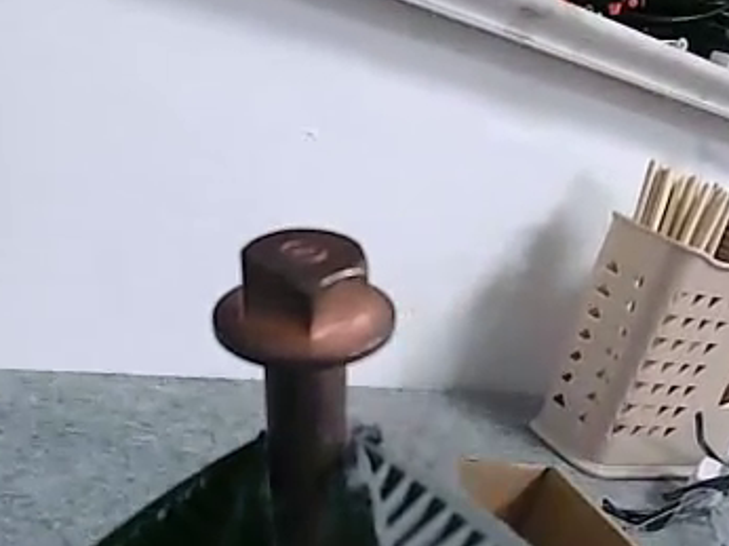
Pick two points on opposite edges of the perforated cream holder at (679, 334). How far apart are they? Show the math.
Real size ≈ 15.4 cm
Opposite edges: (625, 477), (712, 257)
Size in the image = √((712 − 625)² + (477 − 257)²) = 237 px
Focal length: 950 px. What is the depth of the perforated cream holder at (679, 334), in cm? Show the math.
Distance = focal length × real size / size in the image = 950 × 15.4 / 237 = 61.7 cm
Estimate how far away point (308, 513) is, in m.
0.119
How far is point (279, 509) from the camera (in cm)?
11.9
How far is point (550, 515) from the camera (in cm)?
46.1
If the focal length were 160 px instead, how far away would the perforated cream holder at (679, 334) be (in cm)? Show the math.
Distance = focal length × real size / size in the image = 160 × 15.4 / 237 = 10.4 cm
